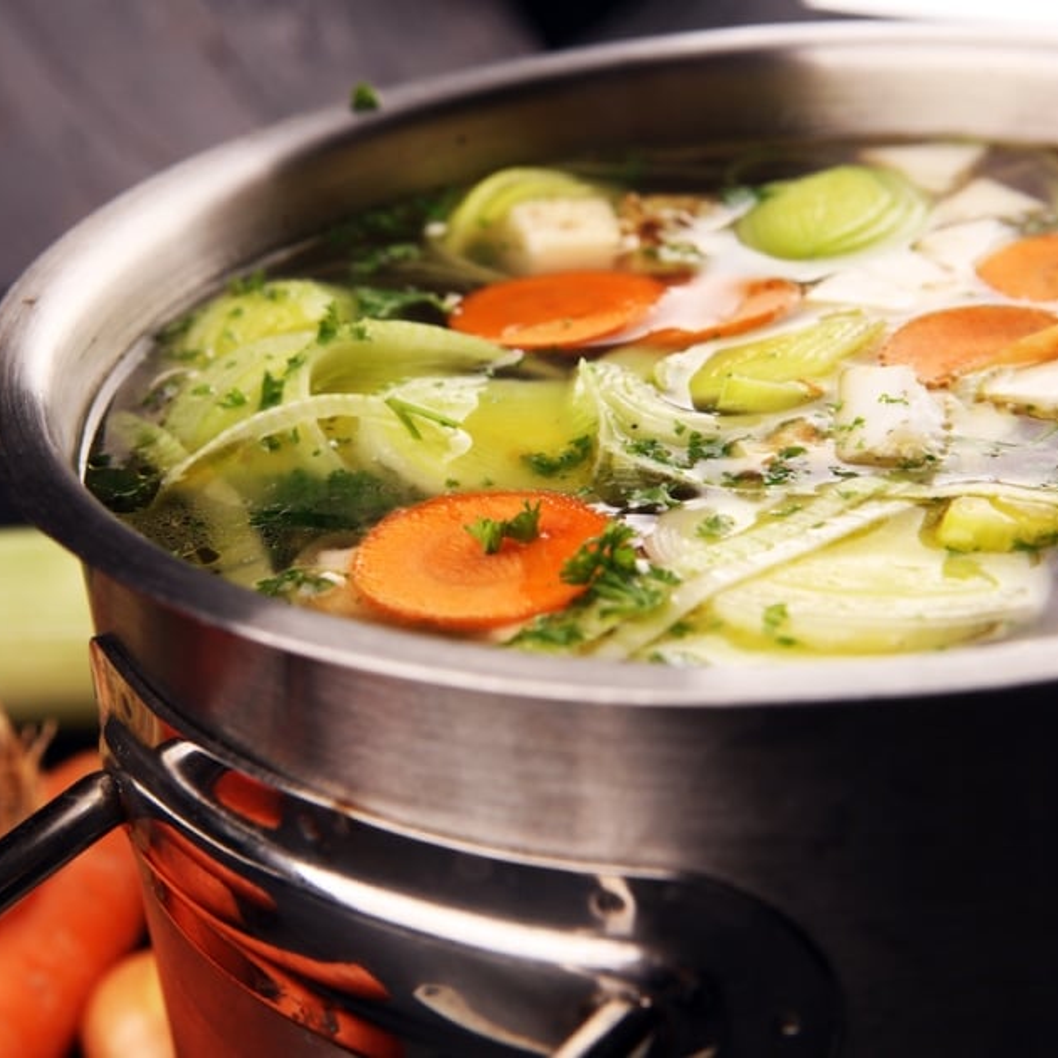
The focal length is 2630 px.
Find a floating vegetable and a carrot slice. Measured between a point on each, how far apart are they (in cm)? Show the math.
Floating vegetable: at (882, 595), depth ≈ 29.9 cm
Carrot slice: at (464, 568), depth ≈ 31.6 cm
Difference in the image plane ≈ 4.8 cm
Depth difference = 31.6 − 29.9 = 1.7 cm
Distance = √(difference in the image plane² + depth difference²) = √(4.8² + 1.7²) = 5.1 cm
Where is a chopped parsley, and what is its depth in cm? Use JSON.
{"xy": [618, 573], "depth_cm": 30.9}
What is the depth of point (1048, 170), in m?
0.42
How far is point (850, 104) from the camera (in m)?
0.43
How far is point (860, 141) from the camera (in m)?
0.43
